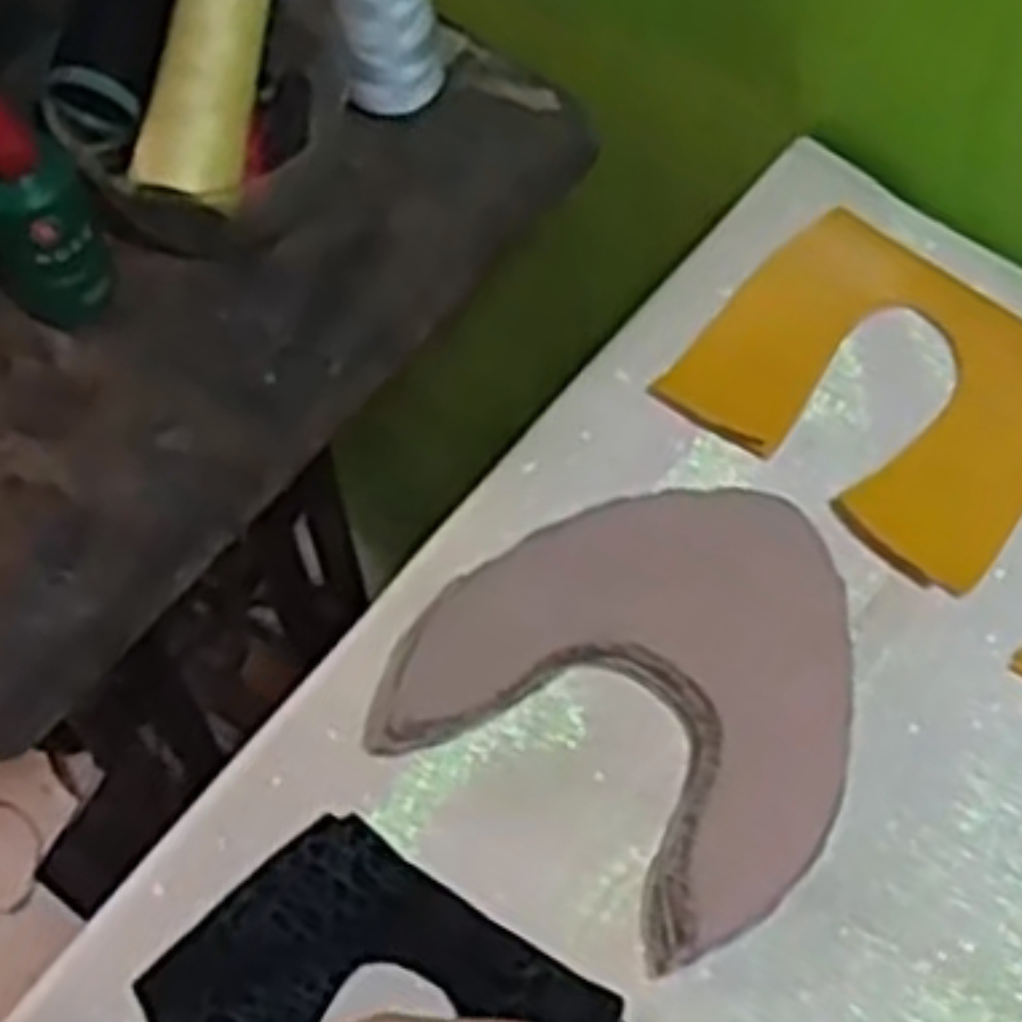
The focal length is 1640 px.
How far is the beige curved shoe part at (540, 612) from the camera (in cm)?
61.4
